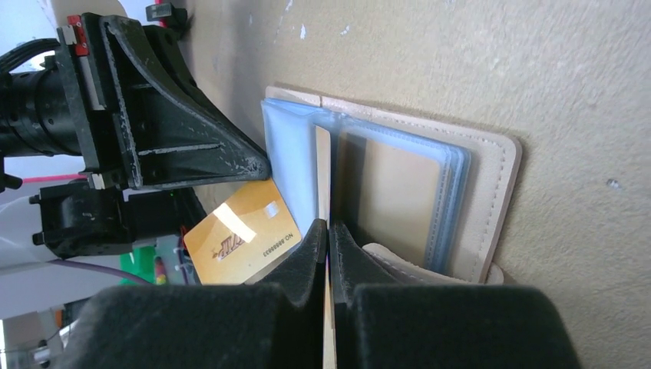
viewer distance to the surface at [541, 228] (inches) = 3.6
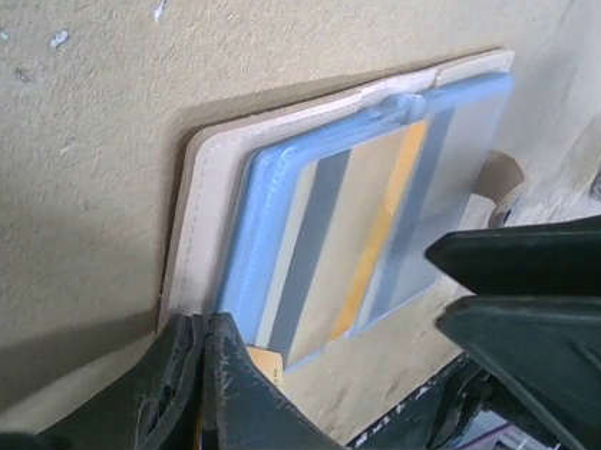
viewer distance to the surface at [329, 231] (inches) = 7.0
